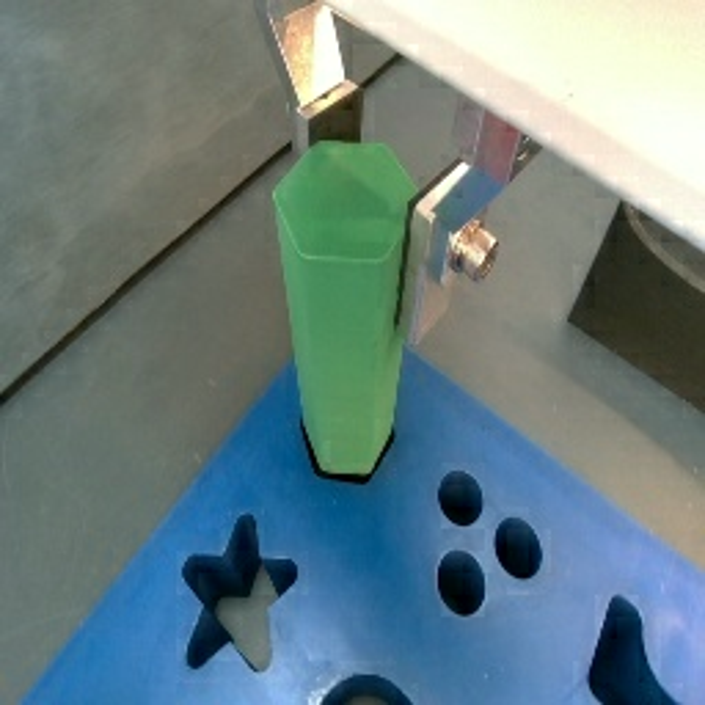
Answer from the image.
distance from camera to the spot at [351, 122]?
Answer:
14.3 centimetres.
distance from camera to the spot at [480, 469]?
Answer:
18.8 centimetres.
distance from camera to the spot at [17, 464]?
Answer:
25.0 centimetres.
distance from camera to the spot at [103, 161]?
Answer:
29.6 centimetres.
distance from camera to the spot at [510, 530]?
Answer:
18.1 centimetres.
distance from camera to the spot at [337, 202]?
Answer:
12.3 centimetres.
